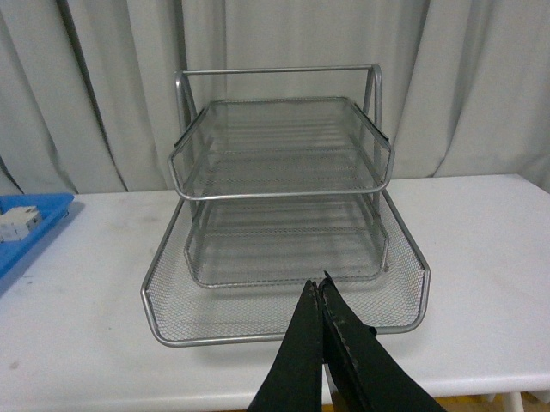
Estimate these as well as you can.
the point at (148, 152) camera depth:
680 mm.
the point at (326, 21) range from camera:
575 mm.
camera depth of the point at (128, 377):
368 mm.
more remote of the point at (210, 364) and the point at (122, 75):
The point at (122, 75).
